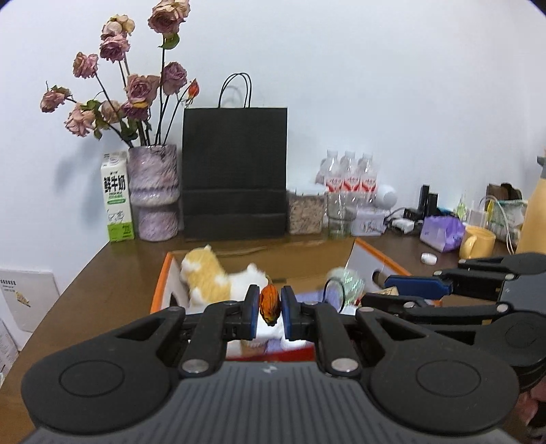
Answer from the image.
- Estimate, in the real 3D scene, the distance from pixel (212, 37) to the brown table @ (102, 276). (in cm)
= 67.1
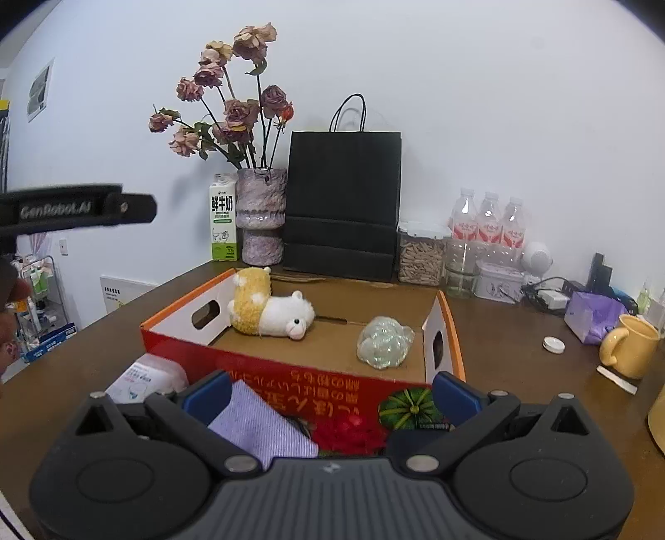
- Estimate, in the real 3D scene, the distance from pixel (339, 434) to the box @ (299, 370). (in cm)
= 6.3
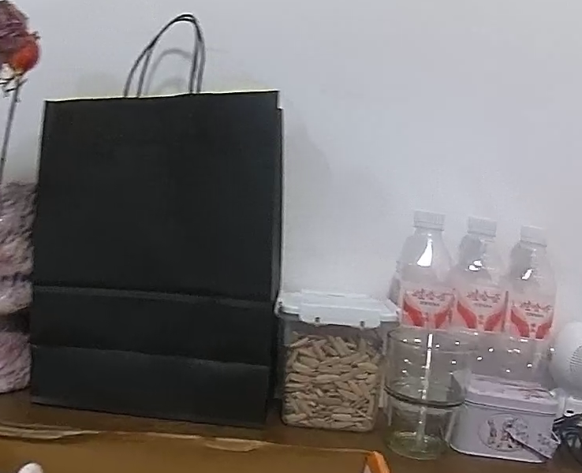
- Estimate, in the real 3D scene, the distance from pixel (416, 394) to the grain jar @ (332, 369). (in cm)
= 8.6
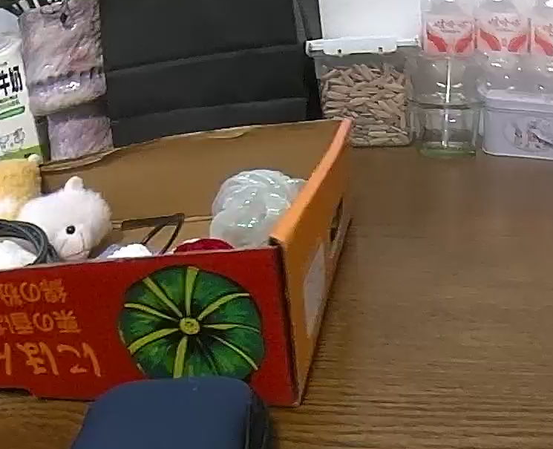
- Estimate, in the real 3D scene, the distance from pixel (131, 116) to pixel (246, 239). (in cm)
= 42.3
